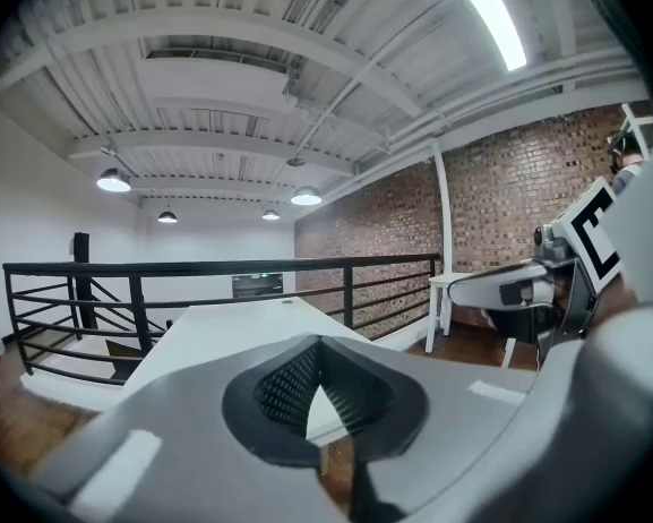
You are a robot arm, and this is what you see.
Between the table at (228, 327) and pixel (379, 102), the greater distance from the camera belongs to pixel (379, 102).
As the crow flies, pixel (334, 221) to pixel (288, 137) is 2.4 m.
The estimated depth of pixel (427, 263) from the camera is 2.4 m.
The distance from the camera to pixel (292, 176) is 4.2 m.
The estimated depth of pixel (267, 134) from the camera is 2.4 m.
